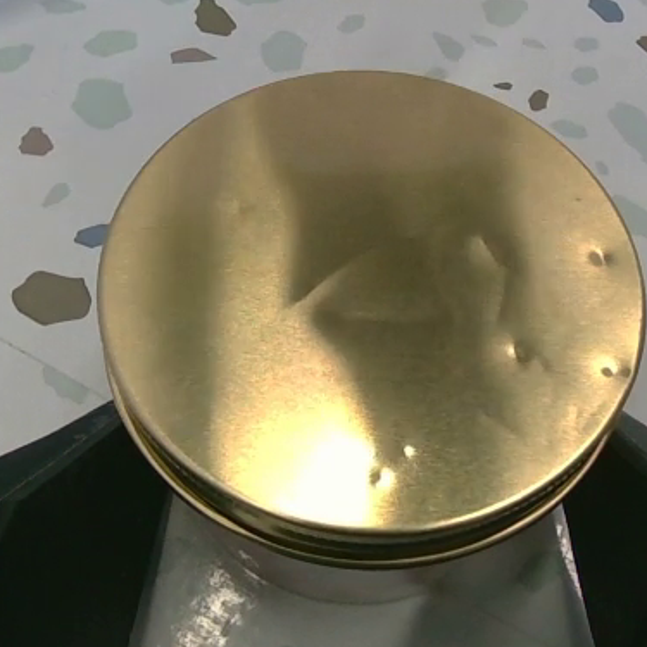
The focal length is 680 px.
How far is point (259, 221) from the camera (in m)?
0.101
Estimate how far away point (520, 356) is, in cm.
9.3
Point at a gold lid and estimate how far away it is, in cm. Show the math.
Position in the image: (373, 287)
Edges: (100, 317), (644, 317)
Apparent size = 644 - 100 = 544 px
True size ≈ 7.6 cm
Distance from the camera = focal length · true size / apparent size = 680 · 7.6 / 544 = 9.5 cm
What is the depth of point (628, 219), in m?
0.196
